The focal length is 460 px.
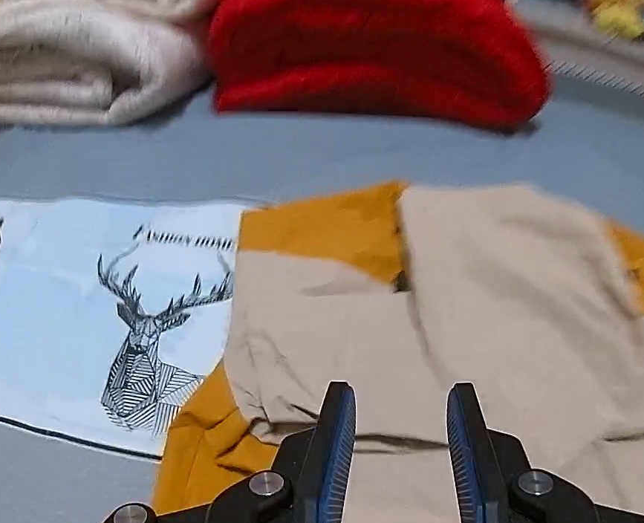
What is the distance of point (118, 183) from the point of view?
575 millimetres

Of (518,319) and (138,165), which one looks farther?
(138,165)

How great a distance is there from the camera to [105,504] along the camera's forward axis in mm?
280

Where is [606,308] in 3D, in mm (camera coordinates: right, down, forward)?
(292, 48, 405)

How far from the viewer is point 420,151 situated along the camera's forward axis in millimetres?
645

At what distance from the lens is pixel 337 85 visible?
2.234 ft

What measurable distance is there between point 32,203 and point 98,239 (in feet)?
0.529

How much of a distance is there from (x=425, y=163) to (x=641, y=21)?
0.981m

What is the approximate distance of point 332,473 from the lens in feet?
0.277

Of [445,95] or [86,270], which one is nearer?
[86,270]

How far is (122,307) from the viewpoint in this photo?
1.382 ft

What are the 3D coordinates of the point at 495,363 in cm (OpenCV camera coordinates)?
(14.7, 8.8, 36.6)

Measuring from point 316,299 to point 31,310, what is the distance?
0.306 m

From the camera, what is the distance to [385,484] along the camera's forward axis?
28.9cm

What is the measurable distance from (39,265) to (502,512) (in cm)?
53.6

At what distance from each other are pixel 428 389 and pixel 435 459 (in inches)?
2.42

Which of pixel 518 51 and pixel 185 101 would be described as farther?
pixel 185 101

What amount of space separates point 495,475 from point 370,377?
11.24 inches

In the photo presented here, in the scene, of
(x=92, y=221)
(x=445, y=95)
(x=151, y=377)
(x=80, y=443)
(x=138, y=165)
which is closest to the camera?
(x=80, y=443)

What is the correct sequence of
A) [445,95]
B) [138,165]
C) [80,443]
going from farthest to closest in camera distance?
[445,95], [138,165], [80,443]

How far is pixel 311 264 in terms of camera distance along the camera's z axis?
425 millimetres

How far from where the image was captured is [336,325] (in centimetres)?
38.3

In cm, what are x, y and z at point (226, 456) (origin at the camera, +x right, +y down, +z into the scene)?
(-7.3, 13.7, 30.1)
